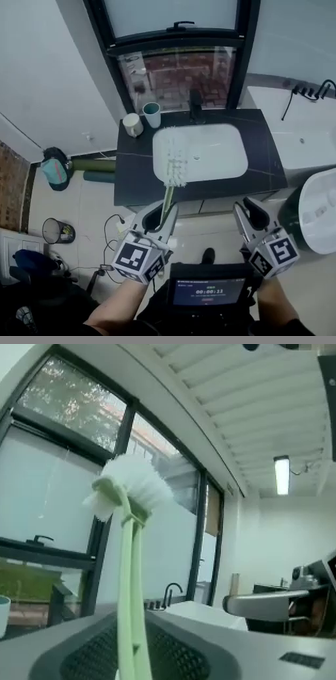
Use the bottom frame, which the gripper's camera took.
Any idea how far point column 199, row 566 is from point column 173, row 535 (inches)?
45.9 in
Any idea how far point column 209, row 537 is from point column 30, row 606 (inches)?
139.8 in
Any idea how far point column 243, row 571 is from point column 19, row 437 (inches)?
202.1 in
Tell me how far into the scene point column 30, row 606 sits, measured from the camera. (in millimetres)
900 mm
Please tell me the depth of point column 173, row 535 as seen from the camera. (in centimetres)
261.1 cm
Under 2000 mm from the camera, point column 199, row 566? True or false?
false
